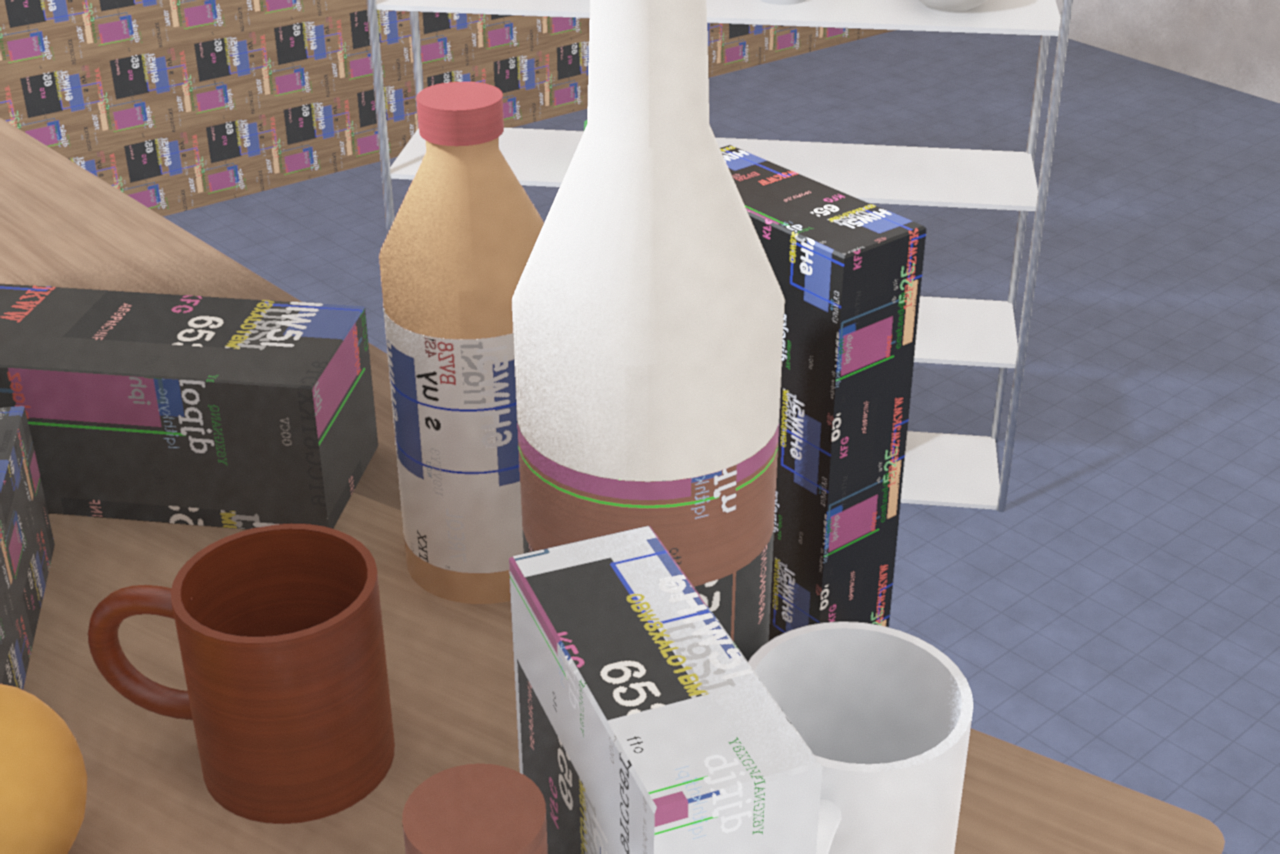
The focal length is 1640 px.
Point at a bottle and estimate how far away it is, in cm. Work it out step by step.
Position in the image: (458, 346)
Opposite edges: (438, 596), (472, 82)
Size in pixels = √((472 - 438)² + (596 - 82)²) = 515 px
Actual size ≈ 20.2 cm
Depth = focal length · actual size / size in pixels = 1640 · 20.2 / 515 = 64.3 cm
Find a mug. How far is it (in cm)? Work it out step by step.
Position in the image: (270, 694)
Opposite edges: (225, 537), (254, 820)
Size in pixels = √((254 - 225)² + (820 - 537)²) = 284 px
Actual size ≈ 9.4 cm
Depth = focal length · actual size / size in pixels = 1640 · 9.4 / 284 = 54.3 cm
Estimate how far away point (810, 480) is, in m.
0.53
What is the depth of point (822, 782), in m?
0.44
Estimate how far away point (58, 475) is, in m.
0.69
